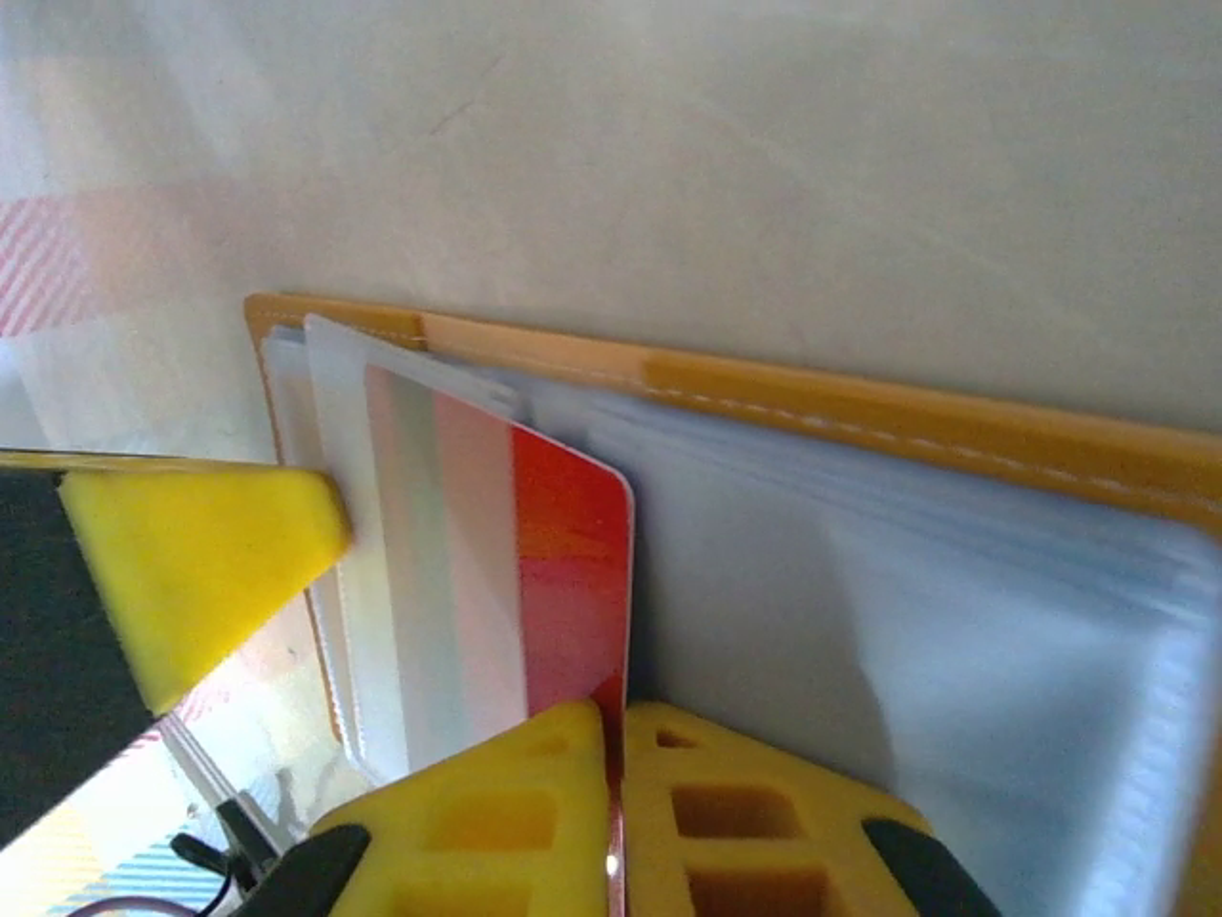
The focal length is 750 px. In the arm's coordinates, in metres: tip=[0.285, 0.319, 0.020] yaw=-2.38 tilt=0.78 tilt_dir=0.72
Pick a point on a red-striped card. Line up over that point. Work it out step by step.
Red-striped card: pixel (564, 574)
Where the gripper would land: (644, 720)
Error right in the picture ~ -0.011 m
Error up in the picture ~ 0.019 m
Picture right, in the arm's axes = (cos(yaw), sin(yaw)) = (cos(-2.38), sin(-2.38)) = (-0.724, -0.690)
Picture up, in the arm's axes = (-sin(yaw), cos(yaw)) = (0.690, -0.724)
Move = error right * picture right + error up * picture up = -0.011 * (-0.724, -0.690) + 0.019 * (0.690, -0.724) = (0.021, -0.006) m
New position = tip + move = (0.285, 0.319) + (0.021, -0.006) = (0.306, 0.313) m
Length of the move = sqrt(0.021**2 + (-0.006)**2) = 0.022 m
Lined up before moving (within 0.02 m)? 0.022 >= 0.02, so no
